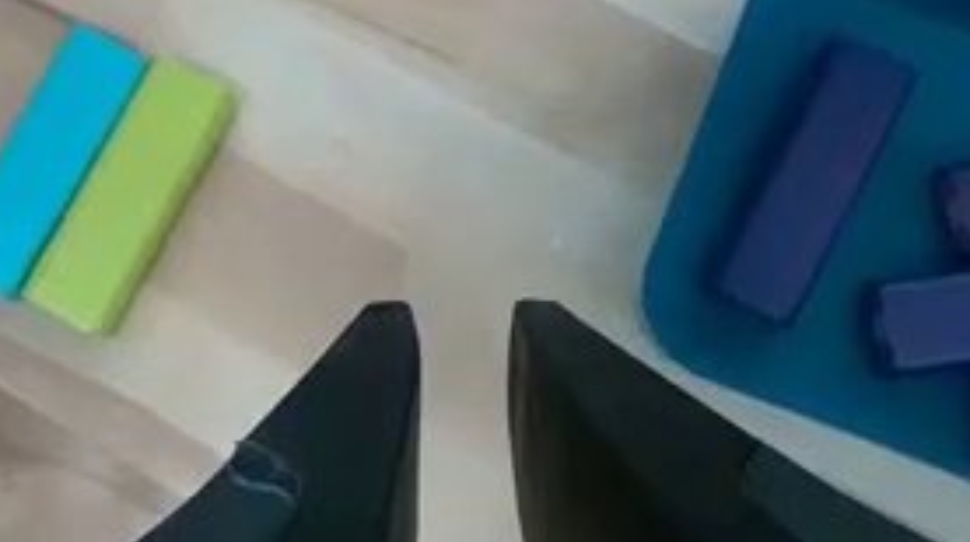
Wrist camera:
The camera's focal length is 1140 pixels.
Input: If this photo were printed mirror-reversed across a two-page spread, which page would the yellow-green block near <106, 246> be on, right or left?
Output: right
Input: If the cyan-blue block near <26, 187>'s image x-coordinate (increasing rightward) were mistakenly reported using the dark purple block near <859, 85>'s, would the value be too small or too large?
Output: too large
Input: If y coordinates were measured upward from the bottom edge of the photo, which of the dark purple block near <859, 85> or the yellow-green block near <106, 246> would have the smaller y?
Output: the yellow-green block
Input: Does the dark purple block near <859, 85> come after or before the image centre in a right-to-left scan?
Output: before
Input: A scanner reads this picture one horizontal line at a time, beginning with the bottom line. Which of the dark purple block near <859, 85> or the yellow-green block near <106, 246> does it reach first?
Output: the yellow-green block
